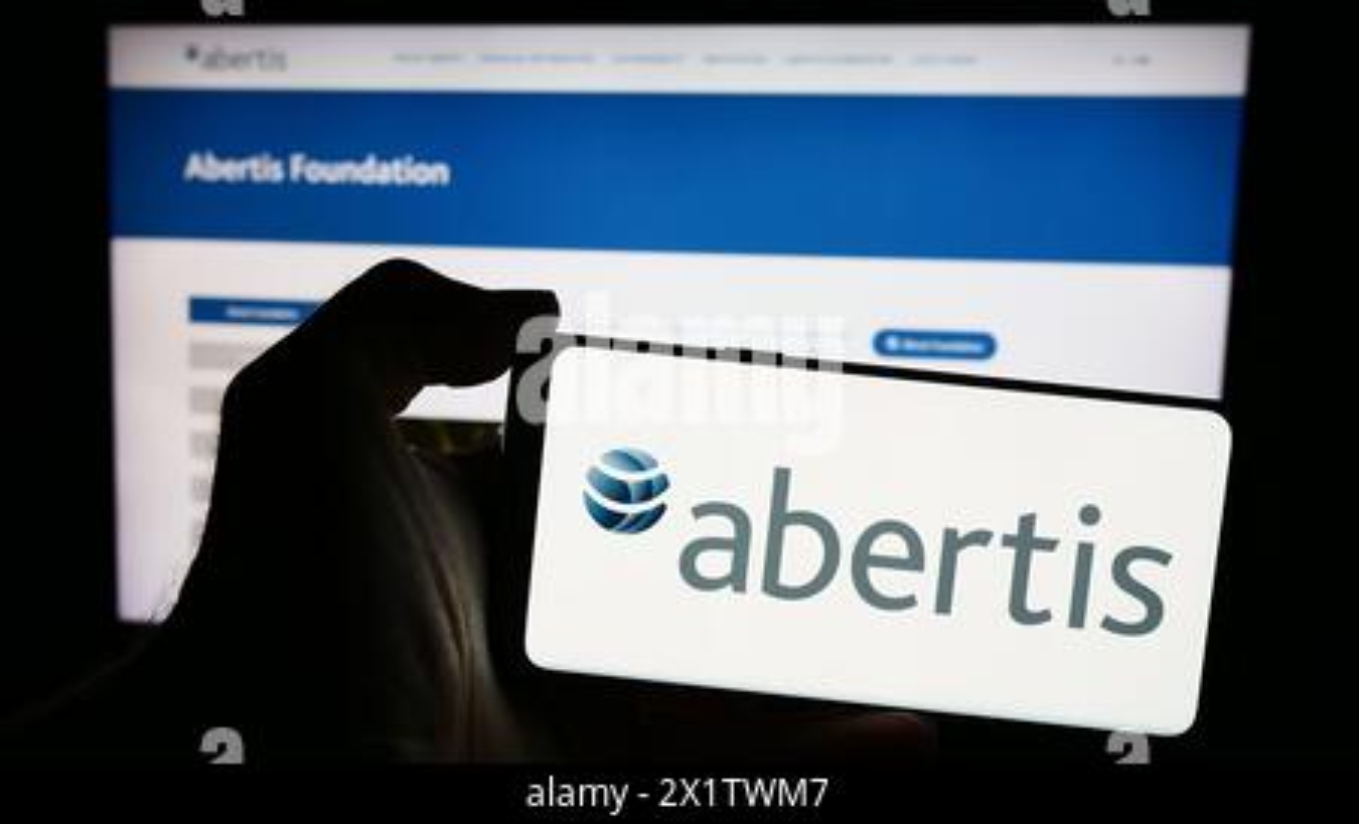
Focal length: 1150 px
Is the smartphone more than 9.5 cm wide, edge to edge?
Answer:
no
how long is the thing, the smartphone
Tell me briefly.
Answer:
14.8 cm end to end.
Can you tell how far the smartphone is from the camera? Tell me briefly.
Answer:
24.4 cm from the camera.
